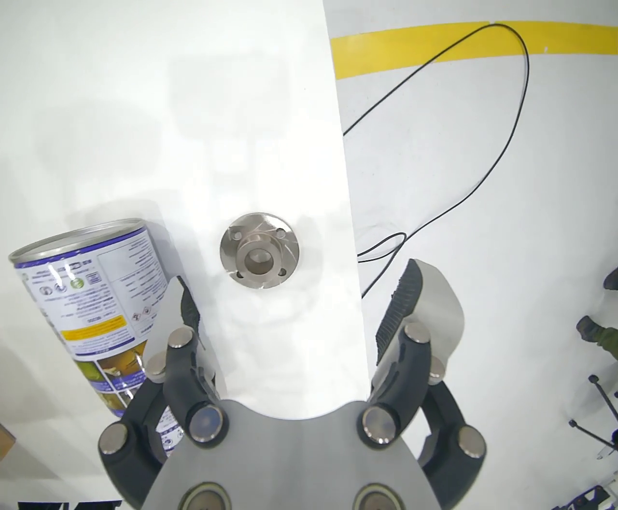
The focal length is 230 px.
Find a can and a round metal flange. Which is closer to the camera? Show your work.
Can: pixel (97, 282), depth ≈ 10.7 cm
Round metal flange: pixel (258, 252), depth ≈ 15.4 cm
Comparison: 10.7 < 15.4
Closer to the camera: can
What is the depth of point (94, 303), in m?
0.108
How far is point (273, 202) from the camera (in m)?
0.159
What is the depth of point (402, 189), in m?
0.745
